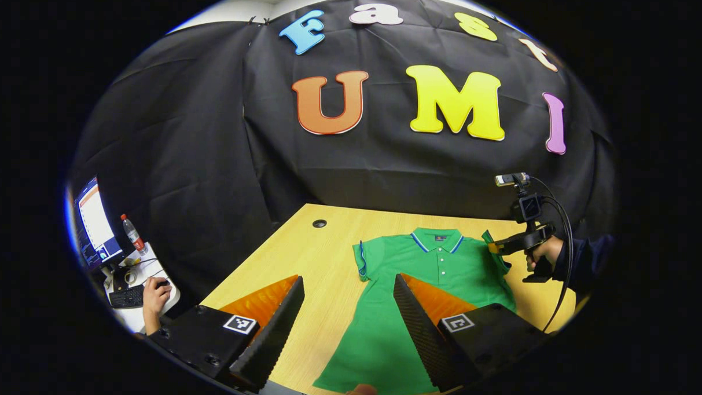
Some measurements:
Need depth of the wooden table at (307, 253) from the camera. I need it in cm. Looks like 49.7 cm.
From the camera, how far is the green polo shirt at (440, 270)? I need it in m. Estimated at 0.386 m.
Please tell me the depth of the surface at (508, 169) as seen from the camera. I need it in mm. Its depth is about 482 mm.
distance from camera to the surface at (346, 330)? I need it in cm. Close to 26.2 cm.
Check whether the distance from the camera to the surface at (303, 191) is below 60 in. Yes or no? Yes.
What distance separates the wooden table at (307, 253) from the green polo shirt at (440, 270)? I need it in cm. It comes to 36.6 cm.
